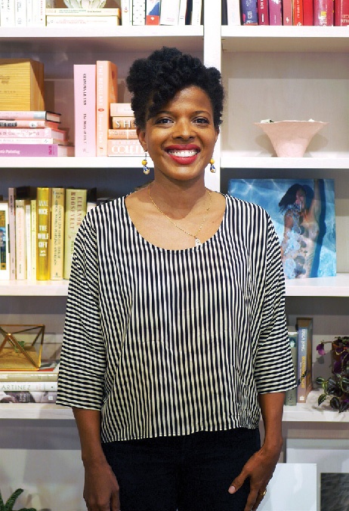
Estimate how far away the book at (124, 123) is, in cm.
181.8
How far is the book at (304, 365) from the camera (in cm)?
193.3
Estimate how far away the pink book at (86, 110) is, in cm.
181.6
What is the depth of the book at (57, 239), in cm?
189.9
